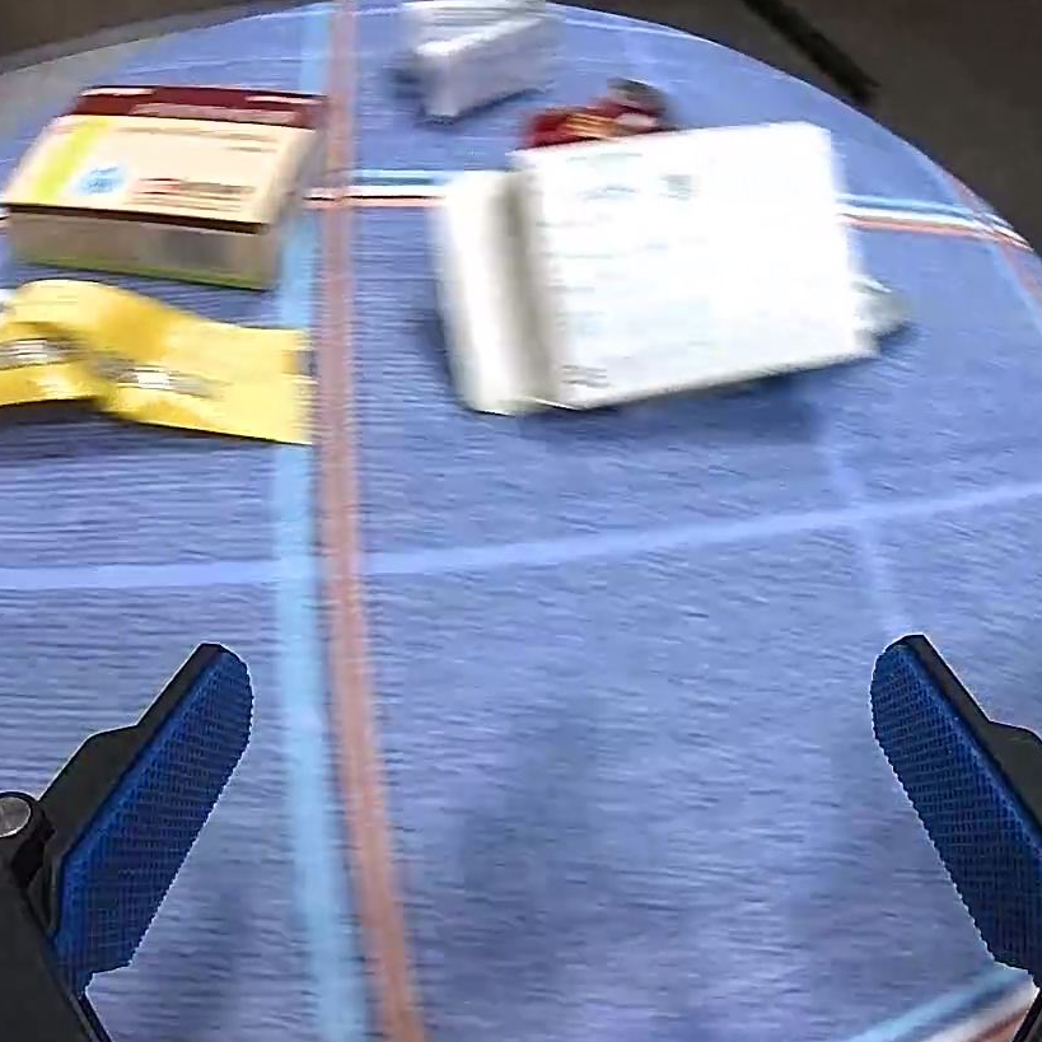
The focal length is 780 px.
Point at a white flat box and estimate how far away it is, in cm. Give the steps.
Pixel: (652, 265)
Opposite edges: (642, 134), (681, 392)
Size in the image = sqrt((681 - 642)^2 + (392 - 134)^2) = 261 px
Physical size ≈ 7.8 cm
Depth = focal length * physical size / size in the image = 780 * 7.8 / 261 = 23.3 cm
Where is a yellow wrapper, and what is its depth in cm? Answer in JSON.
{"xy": [127, 361], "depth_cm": 19.3}
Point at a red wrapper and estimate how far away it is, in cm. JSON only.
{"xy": [599, 121], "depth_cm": 27.6}
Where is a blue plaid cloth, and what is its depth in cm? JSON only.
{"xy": [587, 603], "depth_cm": 20.5}
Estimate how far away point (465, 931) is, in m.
0.150
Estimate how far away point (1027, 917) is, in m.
0.060
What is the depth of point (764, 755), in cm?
18.8
